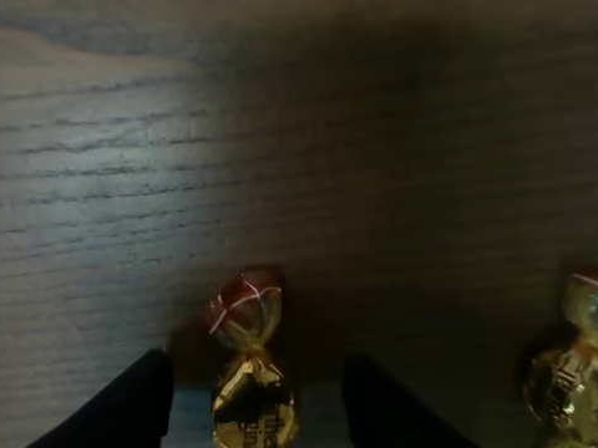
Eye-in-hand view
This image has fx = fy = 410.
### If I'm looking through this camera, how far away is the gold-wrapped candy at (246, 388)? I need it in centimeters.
8.3 cm

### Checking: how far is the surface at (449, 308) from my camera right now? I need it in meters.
0.104 m

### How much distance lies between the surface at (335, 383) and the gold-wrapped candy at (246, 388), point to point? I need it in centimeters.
3.0 cm

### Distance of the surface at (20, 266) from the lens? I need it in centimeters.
9.0 cm

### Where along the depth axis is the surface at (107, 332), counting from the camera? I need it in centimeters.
9.5 cm

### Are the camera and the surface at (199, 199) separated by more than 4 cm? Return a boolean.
true

